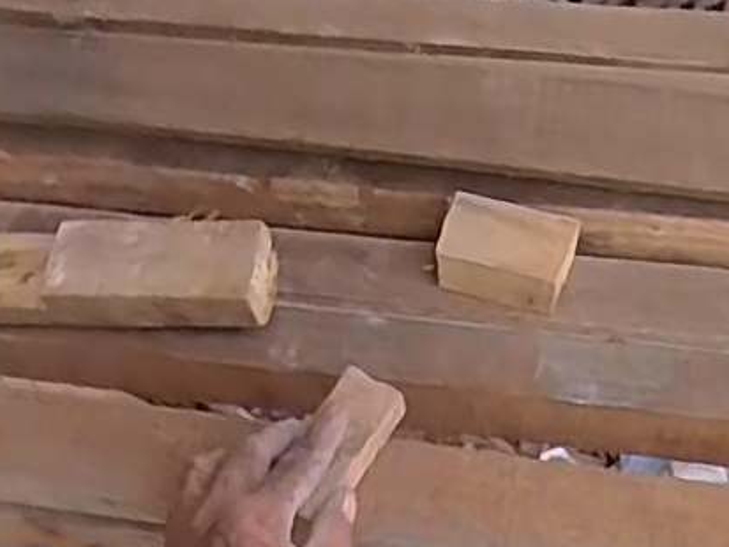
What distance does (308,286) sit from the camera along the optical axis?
26.60 inches

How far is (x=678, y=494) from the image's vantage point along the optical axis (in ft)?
1.727

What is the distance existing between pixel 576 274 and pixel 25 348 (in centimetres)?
36.9

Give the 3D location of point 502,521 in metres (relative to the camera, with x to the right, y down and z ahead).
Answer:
(0.075, 0.135, 0.540)

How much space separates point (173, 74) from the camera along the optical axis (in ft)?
2.223

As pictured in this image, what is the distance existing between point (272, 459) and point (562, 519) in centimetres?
15.8

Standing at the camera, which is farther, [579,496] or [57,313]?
[57,313]

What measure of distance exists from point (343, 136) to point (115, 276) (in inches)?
6.68

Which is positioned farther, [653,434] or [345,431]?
[653,434]

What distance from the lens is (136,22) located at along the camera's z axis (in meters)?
0.807

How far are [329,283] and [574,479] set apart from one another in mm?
223

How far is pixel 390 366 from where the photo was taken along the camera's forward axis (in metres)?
0.629

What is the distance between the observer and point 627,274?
0.664 metres

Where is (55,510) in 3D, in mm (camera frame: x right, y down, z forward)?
(-181, 139, 588)

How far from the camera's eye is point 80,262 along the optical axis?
63.8cm

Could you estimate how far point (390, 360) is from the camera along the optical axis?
0.633 metres

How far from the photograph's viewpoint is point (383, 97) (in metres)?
0.645

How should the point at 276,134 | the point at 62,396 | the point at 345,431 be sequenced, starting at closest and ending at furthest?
1. the point at 345,431
2. the point at 62,396
3. the point at 276,134

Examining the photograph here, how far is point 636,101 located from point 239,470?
32.7cm

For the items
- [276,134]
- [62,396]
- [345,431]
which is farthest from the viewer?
[276,134]

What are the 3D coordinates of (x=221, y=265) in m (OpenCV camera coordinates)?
(-0.089, -0.005, 0.624)

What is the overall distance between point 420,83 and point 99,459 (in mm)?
302
